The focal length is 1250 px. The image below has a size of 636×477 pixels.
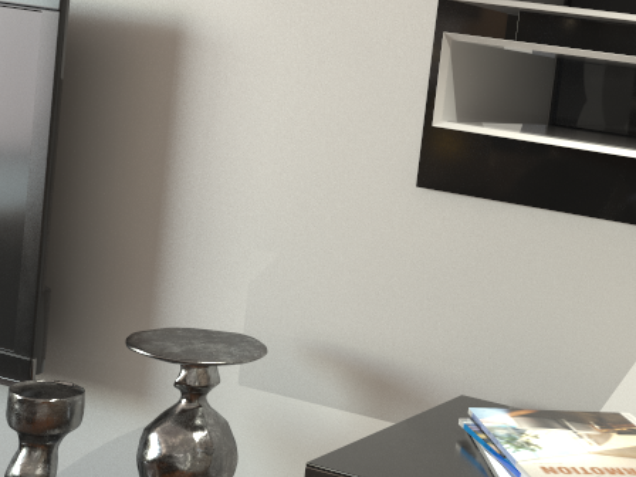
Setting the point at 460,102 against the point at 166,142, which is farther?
the point at 166,142

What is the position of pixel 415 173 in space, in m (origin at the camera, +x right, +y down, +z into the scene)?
(0.16, -0.11, 2.06)

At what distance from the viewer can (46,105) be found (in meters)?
2.26

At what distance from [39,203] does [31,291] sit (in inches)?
6.0

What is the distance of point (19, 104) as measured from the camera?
7.54 feet

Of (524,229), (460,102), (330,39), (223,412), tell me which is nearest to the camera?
(460,102)

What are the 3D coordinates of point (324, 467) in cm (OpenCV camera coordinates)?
(1, 29, 159)

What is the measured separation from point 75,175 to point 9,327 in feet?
0.98

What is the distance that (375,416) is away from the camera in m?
2.13

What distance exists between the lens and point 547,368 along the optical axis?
1961 millimetres

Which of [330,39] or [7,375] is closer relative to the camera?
[330,39]

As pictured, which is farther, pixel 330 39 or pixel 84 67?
pixel 84 67

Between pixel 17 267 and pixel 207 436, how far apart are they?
20.5 inches

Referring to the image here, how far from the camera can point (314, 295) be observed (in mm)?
2178

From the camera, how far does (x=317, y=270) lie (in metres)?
2.17

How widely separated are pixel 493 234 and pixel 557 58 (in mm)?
368

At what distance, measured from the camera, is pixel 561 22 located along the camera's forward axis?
1.76m

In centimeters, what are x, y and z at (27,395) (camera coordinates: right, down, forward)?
(-45, 25, 211)

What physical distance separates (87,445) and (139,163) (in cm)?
54

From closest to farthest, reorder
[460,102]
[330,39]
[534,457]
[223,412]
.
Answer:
1. [534,457]
2. [460,102]
3. [330,39]
4. [223,412]

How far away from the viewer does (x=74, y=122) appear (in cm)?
242

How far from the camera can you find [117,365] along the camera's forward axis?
7.91 feet

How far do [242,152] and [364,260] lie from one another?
11.7 inches
